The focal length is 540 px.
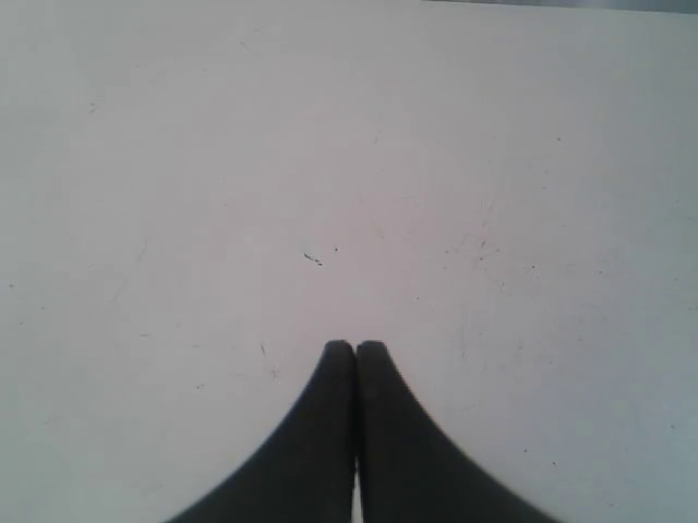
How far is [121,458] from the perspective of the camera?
223 mm

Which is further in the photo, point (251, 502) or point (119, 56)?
point (119, 56)

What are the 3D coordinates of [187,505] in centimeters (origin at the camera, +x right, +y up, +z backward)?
(-6.2, -10.4, -21.1)

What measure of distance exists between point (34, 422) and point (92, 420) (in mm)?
24

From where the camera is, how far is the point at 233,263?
0.989ft

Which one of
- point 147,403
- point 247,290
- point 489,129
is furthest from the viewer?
point 489,129

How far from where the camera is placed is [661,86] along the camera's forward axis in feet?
1.565

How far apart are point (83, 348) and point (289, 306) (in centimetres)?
10.0

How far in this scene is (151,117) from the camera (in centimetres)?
41.2

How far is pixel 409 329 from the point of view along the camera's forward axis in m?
0.272

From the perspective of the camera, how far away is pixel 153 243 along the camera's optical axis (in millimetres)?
311

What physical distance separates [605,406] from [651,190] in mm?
185

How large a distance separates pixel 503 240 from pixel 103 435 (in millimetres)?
234

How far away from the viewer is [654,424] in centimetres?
23.9

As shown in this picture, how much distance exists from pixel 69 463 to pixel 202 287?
10.0 centimetres

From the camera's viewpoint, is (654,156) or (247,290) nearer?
(247,290)

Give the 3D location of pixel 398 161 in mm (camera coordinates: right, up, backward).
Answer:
(37, 53, -381)

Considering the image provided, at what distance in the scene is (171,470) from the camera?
220 millimetres

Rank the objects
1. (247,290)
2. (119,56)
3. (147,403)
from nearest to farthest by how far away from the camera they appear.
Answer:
(147,403) → (247,290) → (119,56)

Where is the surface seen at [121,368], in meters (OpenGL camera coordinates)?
(-0.105, -0.062, -0.252)

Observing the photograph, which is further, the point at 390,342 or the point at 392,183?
the point at 392,183

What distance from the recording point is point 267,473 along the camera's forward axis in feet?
0.227

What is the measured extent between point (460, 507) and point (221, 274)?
0.816 feet
